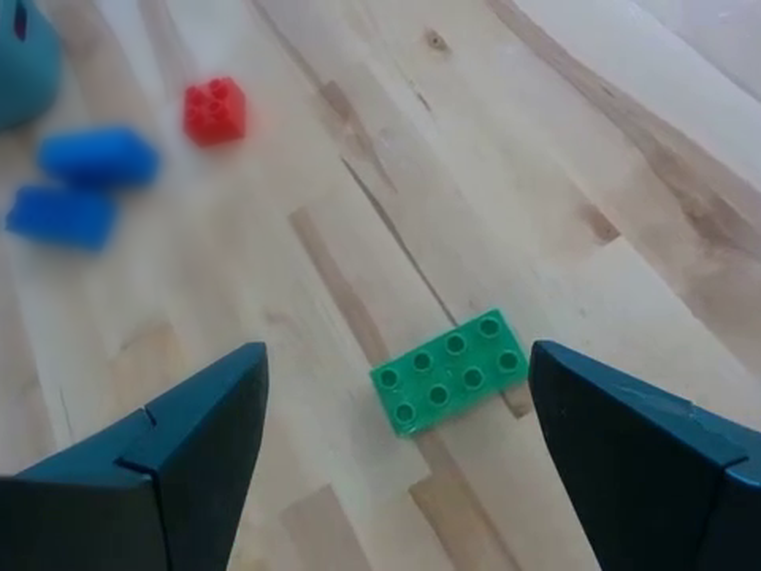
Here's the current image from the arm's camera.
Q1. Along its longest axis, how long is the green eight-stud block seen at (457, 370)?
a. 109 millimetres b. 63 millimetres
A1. b.

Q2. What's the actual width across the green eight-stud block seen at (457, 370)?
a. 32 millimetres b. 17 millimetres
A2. a.

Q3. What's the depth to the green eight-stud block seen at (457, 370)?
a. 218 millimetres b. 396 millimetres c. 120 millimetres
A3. a.

